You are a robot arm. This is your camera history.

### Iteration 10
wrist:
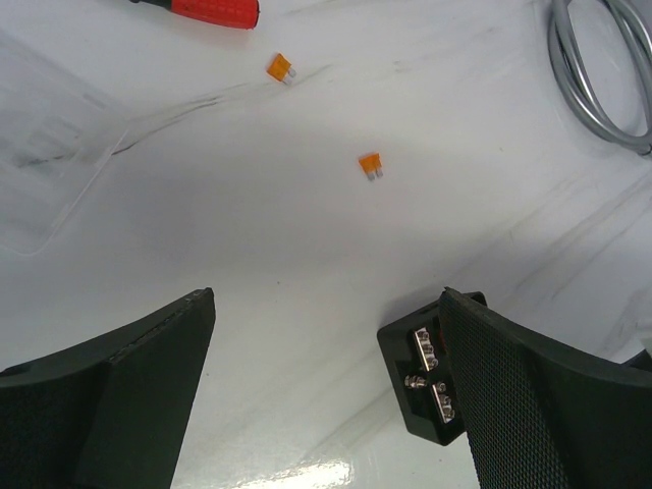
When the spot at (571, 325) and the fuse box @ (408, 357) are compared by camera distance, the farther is the spot at (571, 325).

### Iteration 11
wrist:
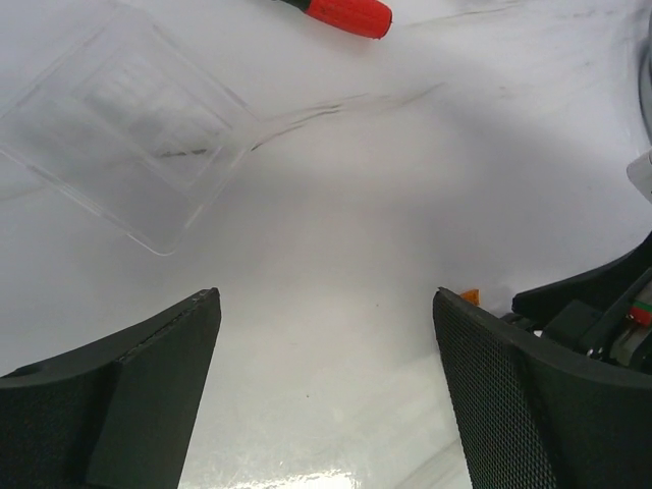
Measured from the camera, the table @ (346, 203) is 25.0 centimetres away.
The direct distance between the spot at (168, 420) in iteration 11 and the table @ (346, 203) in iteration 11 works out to 17.2 centimetres.

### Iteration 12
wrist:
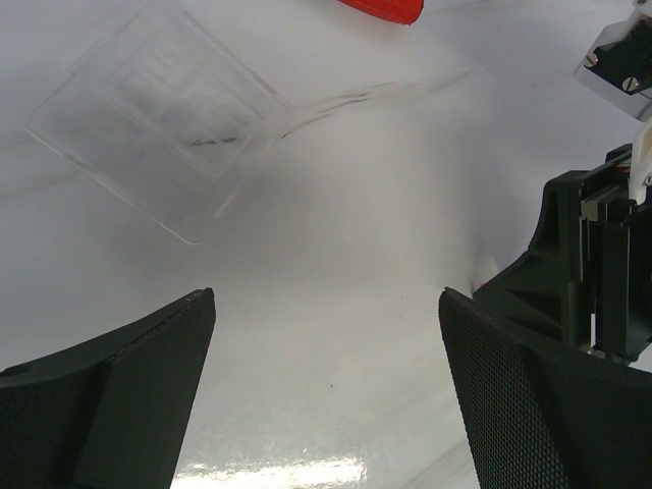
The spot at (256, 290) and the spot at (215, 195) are 5.4 centimetres apart.
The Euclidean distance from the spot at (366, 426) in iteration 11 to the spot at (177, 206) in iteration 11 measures 16.7 centimetres.
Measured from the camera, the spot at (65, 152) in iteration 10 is 21.8 centimetres away.
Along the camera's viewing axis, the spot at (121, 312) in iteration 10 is 21.9 centimetres out.
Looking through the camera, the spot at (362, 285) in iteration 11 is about 24.9 centimetres away.
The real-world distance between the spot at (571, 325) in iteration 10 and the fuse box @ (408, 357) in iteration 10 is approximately 24.3 centimetres.
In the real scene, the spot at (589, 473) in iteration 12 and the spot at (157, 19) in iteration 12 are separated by 23.8 centimetres, point to point.
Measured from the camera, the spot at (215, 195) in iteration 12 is 20.4 centimetres away.
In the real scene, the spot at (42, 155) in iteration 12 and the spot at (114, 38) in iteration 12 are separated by 6.5 centimetres, point to point.
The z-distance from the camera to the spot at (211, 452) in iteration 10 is 22.9 centimetres.
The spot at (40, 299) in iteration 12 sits 16.8 centimetres from the camera.
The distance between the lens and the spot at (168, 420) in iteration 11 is 10.4 centimetres.
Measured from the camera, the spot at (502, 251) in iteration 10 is 38.2 centimetres away.
